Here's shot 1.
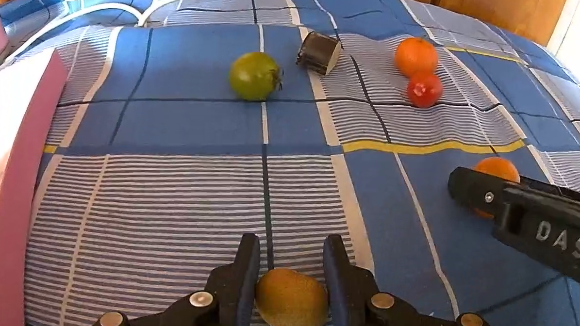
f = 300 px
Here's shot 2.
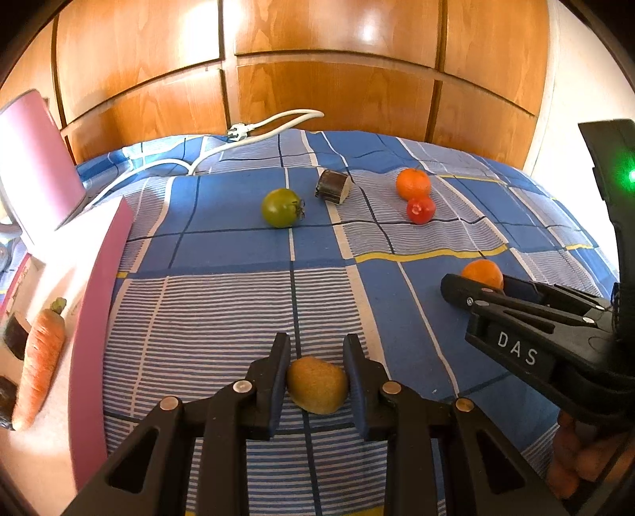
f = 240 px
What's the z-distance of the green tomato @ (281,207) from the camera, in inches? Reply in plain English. The depth is 7.2in.
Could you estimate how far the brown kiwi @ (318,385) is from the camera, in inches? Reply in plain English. Roughly 3.7in from the viewpoint.
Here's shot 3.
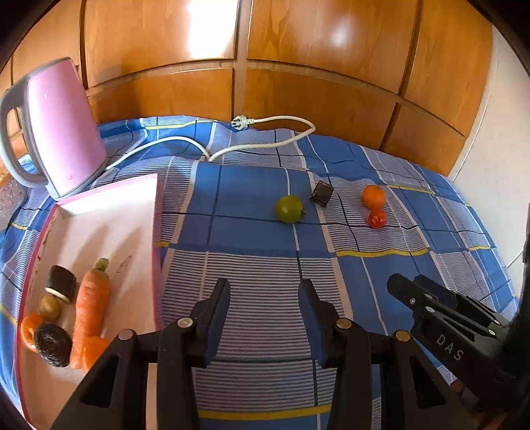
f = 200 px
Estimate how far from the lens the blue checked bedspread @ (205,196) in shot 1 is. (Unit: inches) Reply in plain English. Around 5.6in.
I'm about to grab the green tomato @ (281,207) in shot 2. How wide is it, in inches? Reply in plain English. Somewhere near 1.3in.
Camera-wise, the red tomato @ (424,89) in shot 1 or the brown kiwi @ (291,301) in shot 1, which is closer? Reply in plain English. I'd say the brown kiwi.
